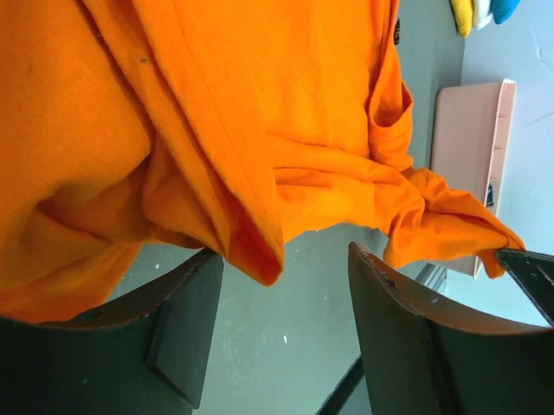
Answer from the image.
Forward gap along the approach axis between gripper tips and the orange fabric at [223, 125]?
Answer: Roughly 1.9 cm.
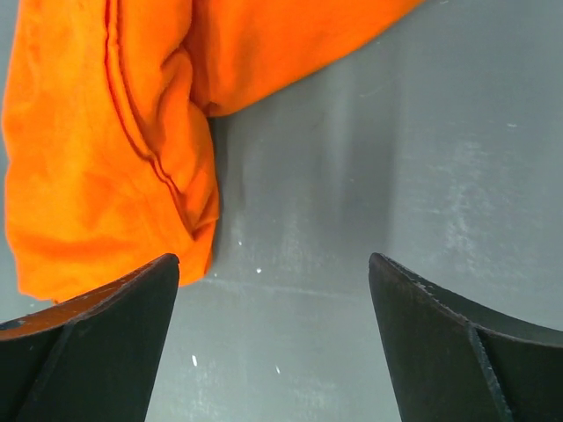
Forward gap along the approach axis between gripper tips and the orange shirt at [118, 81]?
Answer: Roughly 4.2 cm.
